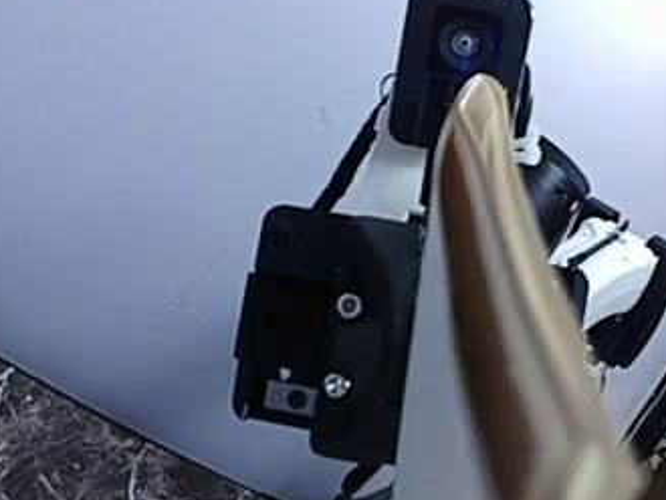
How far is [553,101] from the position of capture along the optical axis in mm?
700

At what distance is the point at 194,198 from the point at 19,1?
314 mm

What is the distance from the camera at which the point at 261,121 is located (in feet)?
2.370

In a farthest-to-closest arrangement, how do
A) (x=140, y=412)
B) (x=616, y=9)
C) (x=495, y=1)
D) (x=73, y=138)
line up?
1. (x=140, y=412)
2. (x=73, y=138)
3. (x=616, y=9)
4. (x=495, y=1)

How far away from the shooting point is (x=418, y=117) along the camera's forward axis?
8.09 inches

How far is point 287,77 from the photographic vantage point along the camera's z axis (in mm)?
712

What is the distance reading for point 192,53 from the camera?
0.711 m

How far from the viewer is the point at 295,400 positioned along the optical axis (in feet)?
0.689

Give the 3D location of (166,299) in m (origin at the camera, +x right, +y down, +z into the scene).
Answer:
(-0.188, 0.054, 0.766)

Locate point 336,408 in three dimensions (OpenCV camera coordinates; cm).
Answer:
(0.0, 4.1, 17.7)

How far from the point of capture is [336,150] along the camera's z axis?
0.723 m

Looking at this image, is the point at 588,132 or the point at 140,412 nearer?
the point at 588,132

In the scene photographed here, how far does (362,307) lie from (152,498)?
53.9 cm

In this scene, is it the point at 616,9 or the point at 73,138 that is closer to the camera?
the point at 616,9

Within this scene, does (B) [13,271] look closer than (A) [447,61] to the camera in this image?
No

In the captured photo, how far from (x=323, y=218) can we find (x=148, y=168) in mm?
580

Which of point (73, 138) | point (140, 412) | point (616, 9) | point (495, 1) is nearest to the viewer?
point (495, 1)

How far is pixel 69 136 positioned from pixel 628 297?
597 millimetres

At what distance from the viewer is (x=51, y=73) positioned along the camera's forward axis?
72.3cm

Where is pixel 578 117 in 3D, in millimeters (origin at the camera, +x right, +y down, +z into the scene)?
(259, -145, 702)

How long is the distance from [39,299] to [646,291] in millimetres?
654

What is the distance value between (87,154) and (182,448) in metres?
0.360

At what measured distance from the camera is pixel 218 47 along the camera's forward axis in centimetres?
70.9
